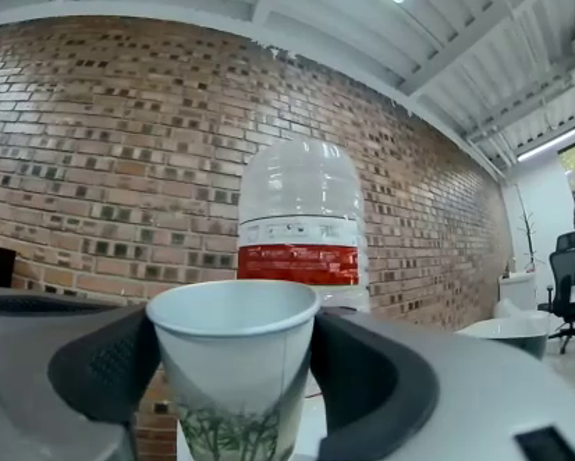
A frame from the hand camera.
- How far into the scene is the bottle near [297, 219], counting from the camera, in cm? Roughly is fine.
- Maybe 31 centimeters.
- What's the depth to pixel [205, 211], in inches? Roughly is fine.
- It's about 28 inches away.
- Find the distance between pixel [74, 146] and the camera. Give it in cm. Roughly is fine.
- Estimated at 49 centimeters.
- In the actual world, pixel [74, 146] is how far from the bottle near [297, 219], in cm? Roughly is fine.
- About 87 centimeters, straight-line.
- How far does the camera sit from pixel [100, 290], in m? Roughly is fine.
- I'd say 0.50 meters.
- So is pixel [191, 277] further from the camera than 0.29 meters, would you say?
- Yes.
